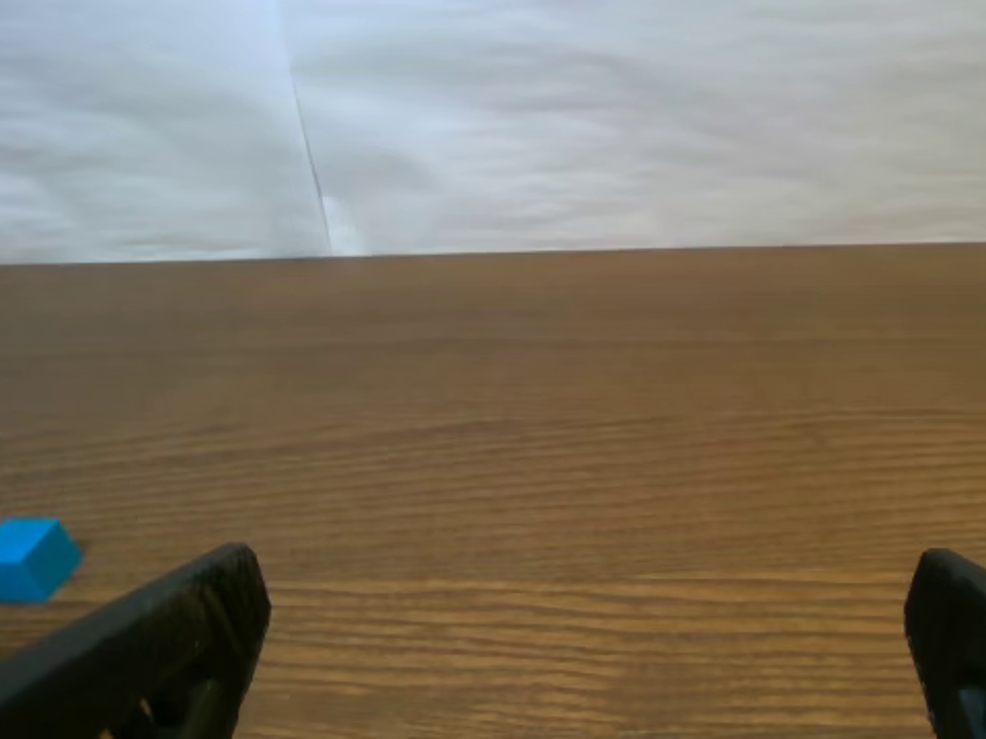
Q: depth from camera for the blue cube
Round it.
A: I'd say 30cm.
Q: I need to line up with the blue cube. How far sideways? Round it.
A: 25cm left, roughly.
